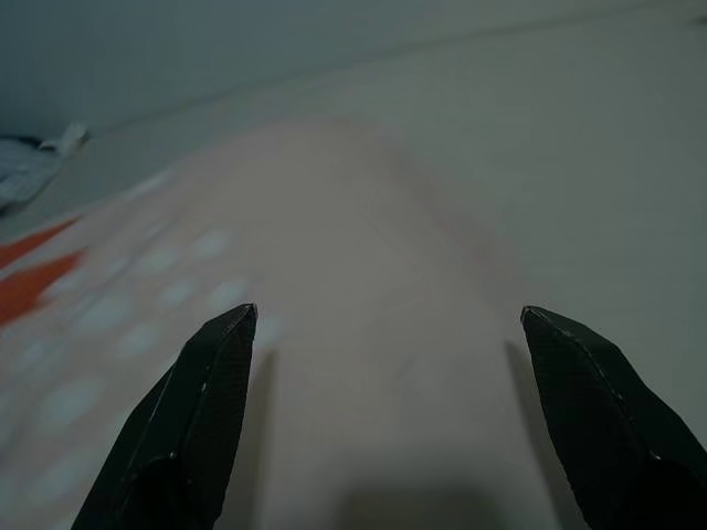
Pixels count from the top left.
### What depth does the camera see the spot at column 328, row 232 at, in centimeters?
~18.0 cm

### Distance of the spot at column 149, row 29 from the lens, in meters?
~0.850 m

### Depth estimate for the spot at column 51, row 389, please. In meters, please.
~0.138 m

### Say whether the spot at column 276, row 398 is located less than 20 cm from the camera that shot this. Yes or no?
yes

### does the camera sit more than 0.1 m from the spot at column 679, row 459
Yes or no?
no

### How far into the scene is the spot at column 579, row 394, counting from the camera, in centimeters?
~8.2 cm

